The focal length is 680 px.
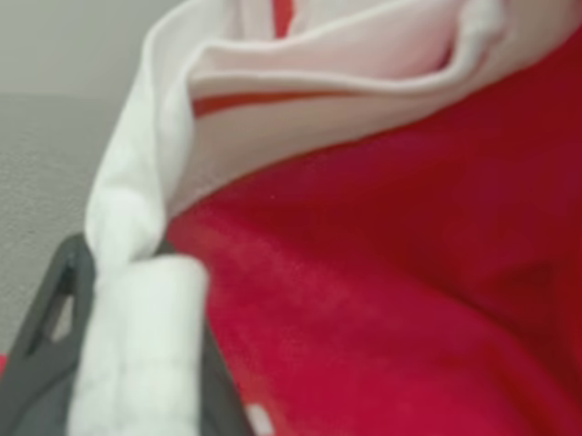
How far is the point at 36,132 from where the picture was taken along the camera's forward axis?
1.457 ft

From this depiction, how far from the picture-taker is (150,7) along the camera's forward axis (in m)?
0.723

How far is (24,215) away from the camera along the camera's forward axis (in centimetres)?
34.5

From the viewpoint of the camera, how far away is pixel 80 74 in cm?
81.2
